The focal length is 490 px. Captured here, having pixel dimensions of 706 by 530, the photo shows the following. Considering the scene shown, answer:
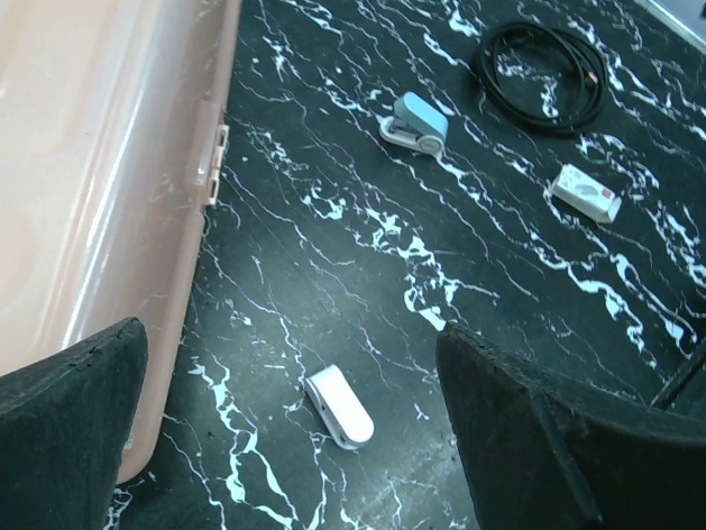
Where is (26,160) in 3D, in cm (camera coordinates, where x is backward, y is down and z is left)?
(-20.1, -4.7, 14.6)

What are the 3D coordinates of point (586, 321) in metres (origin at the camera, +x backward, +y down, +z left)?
(-0.478, 0.053, -0.216)

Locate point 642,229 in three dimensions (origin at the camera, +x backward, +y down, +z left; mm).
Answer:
(-534, -36, -296)

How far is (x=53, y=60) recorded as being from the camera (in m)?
0.224

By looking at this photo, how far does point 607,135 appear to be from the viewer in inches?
22.61

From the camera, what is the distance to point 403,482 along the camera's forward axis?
1.272 ft

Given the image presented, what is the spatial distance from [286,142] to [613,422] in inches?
17.52

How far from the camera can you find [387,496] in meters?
0.381

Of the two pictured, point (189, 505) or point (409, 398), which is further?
point (409, 398)

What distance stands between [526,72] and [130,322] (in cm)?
57.7

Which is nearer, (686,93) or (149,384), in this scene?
(149,384)

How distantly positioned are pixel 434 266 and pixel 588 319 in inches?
6.01

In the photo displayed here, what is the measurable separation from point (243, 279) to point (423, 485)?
0.225m

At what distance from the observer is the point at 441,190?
0.500 m

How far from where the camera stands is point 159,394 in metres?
0.266

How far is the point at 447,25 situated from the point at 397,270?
1.069ft

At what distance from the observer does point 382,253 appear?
45.9 cm

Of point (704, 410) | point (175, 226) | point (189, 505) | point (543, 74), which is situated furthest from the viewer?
point (543, 74)

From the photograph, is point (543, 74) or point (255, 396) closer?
point (255, 396)

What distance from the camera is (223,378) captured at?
15.18 inches

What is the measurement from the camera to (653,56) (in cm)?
64.1

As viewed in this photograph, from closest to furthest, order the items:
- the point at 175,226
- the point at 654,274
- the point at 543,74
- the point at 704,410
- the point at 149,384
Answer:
the point at 149,384 → the point at 175,226 → the point at 704,410 → the point at 654,274 → the point at 543,74

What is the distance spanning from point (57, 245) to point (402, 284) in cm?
31.2
